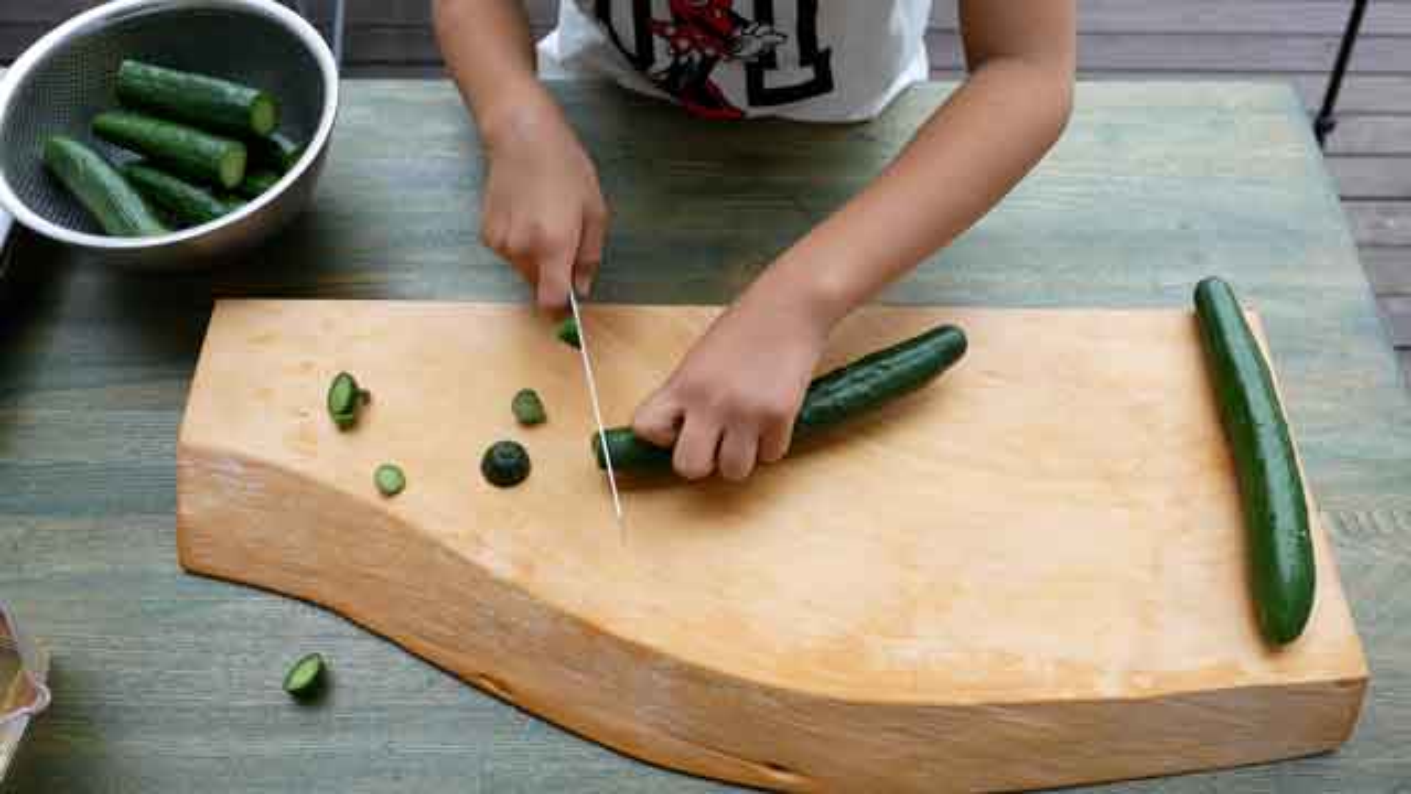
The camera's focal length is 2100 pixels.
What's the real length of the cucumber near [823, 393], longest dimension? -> I make the cucumber near [823, 393] about 183 mm.
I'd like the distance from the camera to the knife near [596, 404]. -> 1012 mm, roughly.
